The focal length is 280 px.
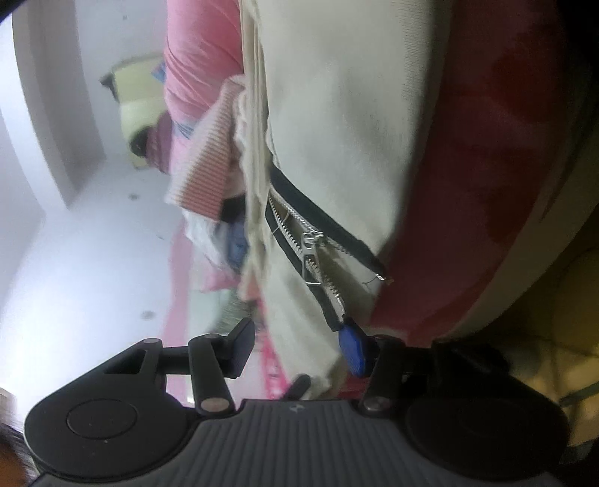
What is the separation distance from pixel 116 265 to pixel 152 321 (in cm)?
55.7

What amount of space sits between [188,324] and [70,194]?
1958 mm

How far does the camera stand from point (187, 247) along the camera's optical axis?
5.330 feet

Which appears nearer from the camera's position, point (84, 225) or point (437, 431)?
point (437, 431)

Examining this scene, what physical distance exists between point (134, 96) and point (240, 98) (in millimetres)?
1936

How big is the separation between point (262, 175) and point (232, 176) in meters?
0.42

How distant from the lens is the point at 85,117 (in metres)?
2.01

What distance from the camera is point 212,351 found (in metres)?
0.08

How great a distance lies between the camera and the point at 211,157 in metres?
0.58

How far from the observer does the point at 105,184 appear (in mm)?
2164

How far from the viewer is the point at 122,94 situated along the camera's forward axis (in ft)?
5.51

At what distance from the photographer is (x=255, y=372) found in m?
1.12

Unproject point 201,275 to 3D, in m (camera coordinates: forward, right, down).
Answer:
(1.449, -0.514, 0.104)

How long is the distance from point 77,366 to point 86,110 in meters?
2.45

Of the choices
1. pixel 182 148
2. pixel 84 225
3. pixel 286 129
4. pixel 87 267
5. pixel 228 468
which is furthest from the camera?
pixel 84 225

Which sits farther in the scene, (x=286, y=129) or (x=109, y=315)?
(x=109, y=315)

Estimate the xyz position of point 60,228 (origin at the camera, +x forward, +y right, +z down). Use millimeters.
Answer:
(1788, -2063, -246)

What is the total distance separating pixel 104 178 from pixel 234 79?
7.920 ft

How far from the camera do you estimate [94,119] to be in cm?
207.0

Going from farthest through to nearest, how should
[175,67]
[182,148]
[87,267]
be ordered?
1. [87,267]
2. [182,148]
3. [175,67]

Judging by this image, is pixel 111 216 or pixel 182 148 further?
pixel 111 216

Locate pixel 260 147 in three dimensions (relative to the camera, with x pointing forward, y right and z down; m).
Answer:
(0.273, -0.038, -0.112)

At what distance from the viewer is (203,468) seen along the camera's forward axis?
3.7 centimetres
